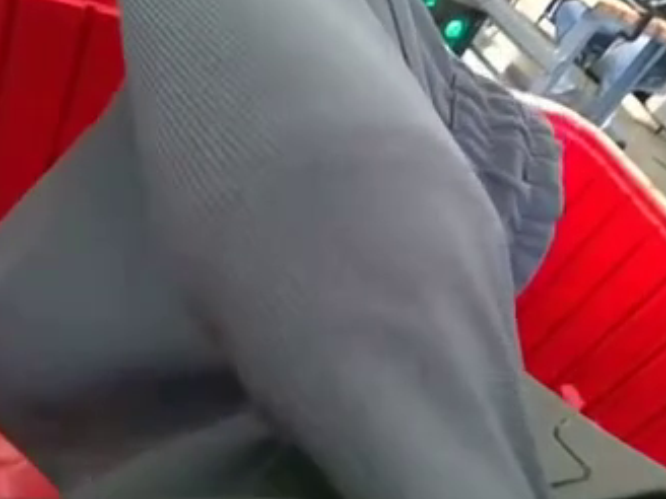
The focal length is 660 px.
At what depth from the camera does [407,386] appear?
0.063 metres

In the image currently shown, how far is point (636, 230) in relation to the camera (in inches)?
17.15

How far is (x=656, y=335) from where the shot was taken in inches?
16.23

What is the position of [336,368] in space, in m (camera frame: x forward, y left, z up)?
(0.064, 0.000, -0.012)

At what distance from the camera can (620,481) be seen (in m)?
0.060

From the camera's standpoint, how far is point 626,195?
0.446 m

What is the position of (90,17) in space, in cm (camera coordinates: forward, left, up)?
(31.8, 11.6, 11.1)

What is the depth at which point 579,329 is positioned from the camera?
46.3 cm

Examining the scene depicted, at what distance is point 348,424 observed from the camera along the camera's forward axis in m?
0.061

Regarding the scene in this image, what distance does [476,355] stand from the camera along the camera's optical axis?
0.068m

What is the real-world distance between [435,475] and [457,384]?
0.011m

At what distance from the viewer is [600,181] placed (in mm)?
463

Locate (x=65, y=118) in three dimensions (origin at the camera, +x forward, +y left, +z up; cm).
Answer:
(34.6, 13.8, 6.8)
